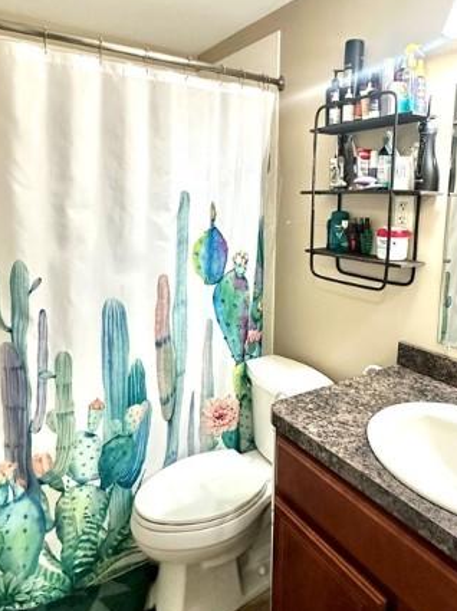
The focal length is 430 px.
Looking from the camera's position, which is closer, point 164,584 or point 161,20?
point 164,584

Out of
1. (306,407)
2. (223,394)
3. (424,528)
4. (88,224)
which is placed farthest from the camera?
(223,394)

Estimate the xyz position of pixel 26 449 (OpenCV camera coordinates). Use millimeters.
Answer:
(-643, 451, 1523)

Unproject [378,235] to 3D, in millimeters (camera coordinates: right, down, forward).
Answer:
(492, -234, 1327)

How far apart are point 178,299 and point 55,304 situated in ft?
1.40

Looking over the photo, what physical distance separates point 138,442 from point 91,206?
2.87ft

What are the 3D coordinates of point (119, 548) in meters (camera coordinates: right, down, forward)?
(-0.39, 0.89, 1.76)

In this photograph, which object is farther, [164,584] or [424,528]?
[164,584]

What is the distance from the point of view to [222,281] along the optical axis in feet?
5.79

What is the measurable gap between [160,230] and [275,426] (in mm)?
838

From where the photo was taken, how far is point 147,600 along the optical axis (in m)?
1.69

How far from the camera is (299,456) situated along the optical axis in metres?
1.04

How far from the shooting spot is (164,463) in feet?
5.79

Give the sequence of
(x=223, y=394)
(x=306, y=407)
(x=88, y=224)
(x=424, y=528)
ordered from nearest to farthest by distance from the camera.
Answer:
(x=424, y=528), (x=306, y=407), (x=88, y=224), (x=223, y=394)

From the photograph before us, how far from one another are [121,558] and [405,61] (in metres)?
2.01

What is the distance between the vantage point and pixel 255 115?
5.55ft

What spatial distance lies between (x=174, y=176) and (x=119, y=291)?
0.46 m

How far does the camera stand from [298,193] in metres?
1.73

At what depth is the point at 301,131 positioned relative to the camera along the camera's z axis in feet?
5.49

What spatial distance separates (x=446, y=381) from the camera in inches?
48.6

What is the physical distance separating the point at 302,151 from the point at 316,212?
0.88ft

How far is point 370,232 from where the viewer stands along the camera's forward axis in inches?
55.8
